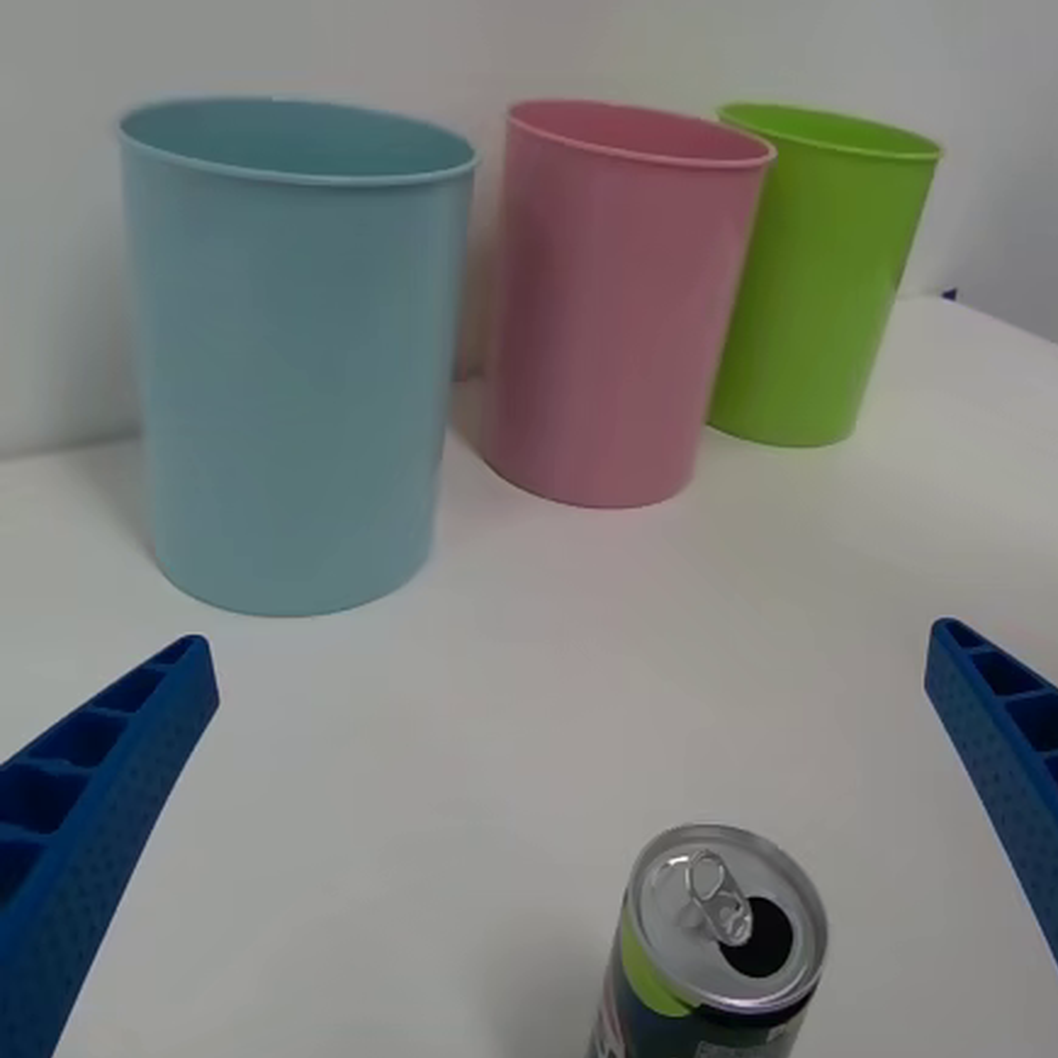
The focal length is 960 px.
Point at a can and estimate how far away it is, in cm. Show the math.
Position in the image: (706, 995)
Edges: (603, 980), (799, 1027)
Size in the image = √((799 − 603)² + (1027 − 980)²) = 202 px
Real size ≈ 5.2 cm
Distance from the camera = focal length × real size ÷ size in the image = 960 × 5.2 ÷ 202 = 24.7 cm
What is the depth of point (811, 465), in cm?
69.8
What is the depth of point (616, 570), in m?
0.550
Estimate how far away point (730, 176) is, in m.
0.525
